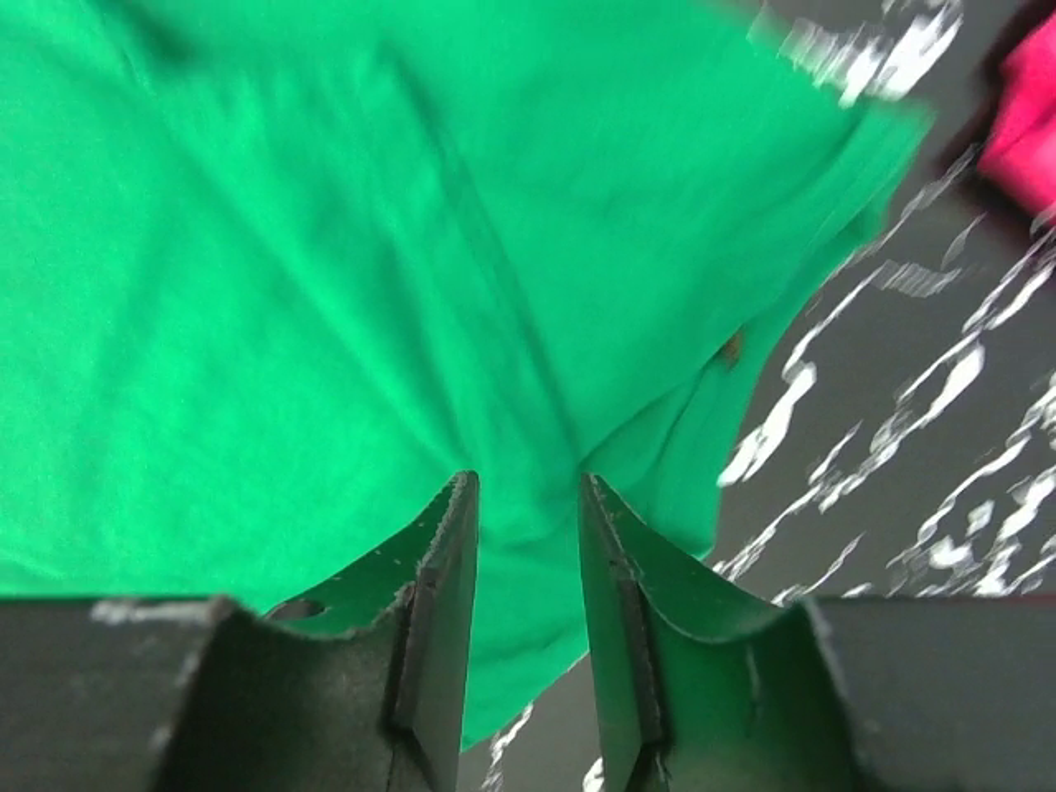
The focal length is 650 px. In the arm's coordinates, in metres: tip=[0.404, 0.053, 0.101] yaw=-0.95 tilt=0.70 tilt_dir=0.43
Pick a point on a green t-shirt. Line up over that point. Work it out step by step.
Green t-shirt: pixel (339, 254)
Where the gripper would land: (492, 414)
Gap right in the picture ~ -0.049 m
Gap up in the picture ~ 0.056 m
Picture right, in the arm's axes = (cos(yaw), sin(yaw)) = (cos(-0.95), sin(-0.95)) = (0.582, -0.813)
Picture up, in the arm's axes = (-sin(yaw), cos(yaw)) = (0.813, 0.582)
Move = gap right * picture right + gap up * picture up = -0.049 * (0.582, -0.813) + 0.056 * (0.813, 0.582) = (0.017, 0.072) m
Target = tip + move = (0.404, 0.053) + (0.017, 0.072) = (0.421, 0.125) m
Distance to move = sqrt(0.017**2 + 0.072**2) = 0.074 m
Lined up before moving (within 0.02 m)? 0.074 >= 0.02, so no
